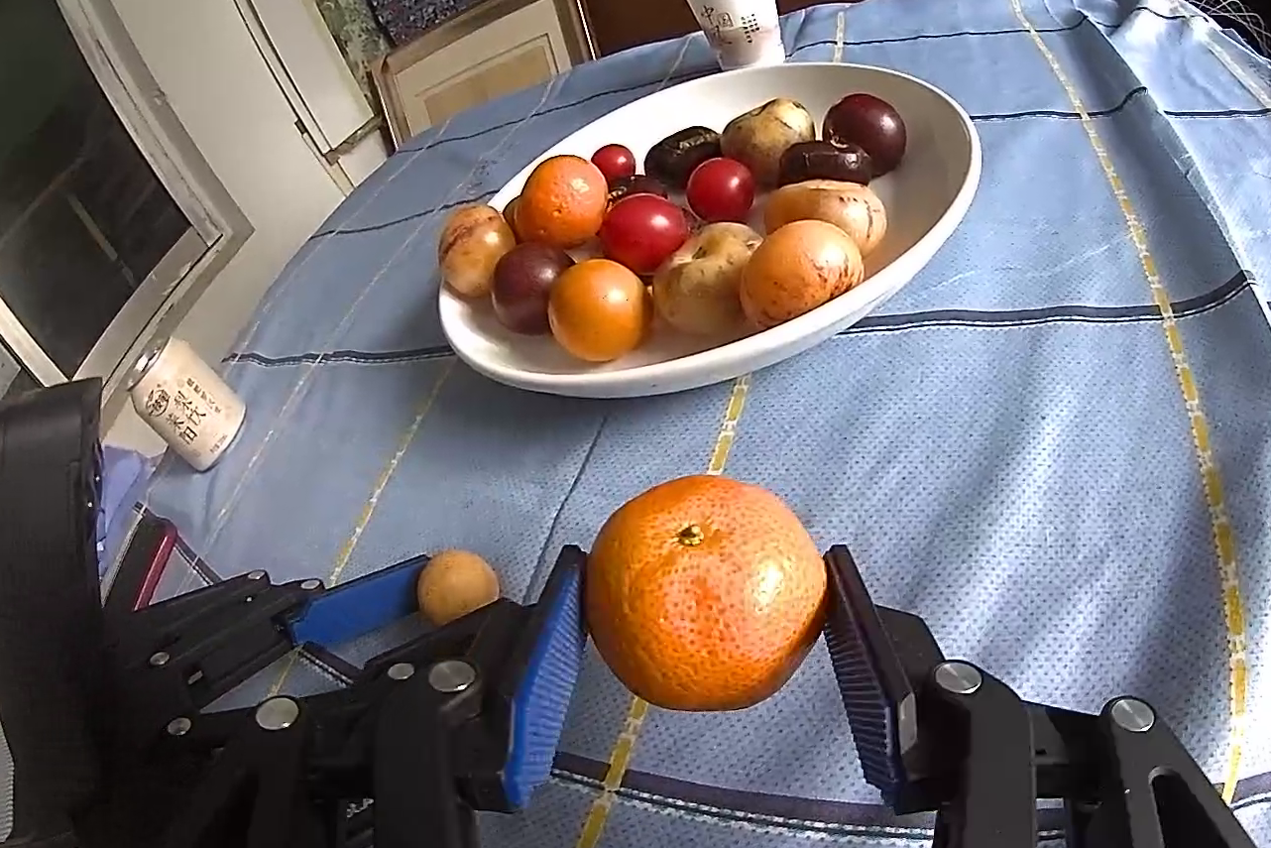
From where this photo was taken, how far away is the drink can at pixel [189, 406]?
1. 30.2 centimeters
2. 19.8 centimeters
1
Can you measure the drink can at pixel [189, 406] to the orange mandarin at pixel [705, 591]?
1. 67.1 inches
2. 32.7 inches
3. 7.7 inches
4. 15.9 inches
4
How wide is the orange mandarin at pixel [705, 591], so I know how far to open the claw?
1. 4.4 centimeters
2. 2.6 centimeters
1
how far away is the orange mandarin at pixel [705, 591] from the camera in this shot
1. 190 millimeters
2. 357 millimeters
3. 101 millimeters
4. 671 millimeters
3
